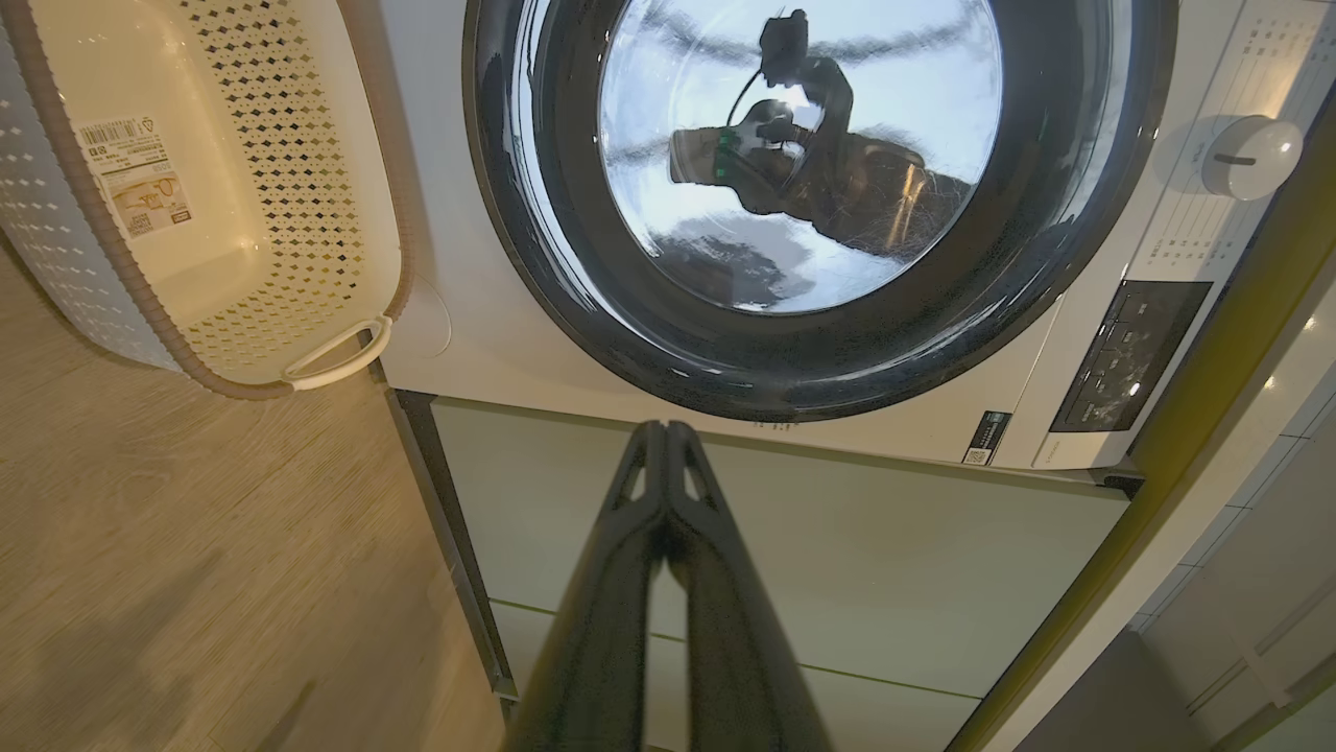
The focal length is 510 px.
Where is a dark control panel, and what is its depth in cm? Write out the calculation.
Pixel: (1132, 355)
Edge pixels: (1086, 431), (1167, 282)
Span in pixels = √((1167 − 1086)² + (431 − 282)²) = 170 px
True span ≈ 14.5 cm
Depth = focal length × true span ÷ span in pixels = 510 × 14.5 ÷ 170 = 43.5 cm
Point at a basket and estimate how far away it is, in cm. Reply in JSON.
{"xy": [312, 208], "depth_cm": 45.4}
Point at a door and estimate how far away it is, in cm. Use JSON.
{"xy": [813, 355], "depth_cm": 45.5}
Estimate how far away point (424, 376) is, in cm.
60.2
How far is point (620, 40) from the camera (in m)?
0.391
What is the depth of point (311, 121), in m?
0.422
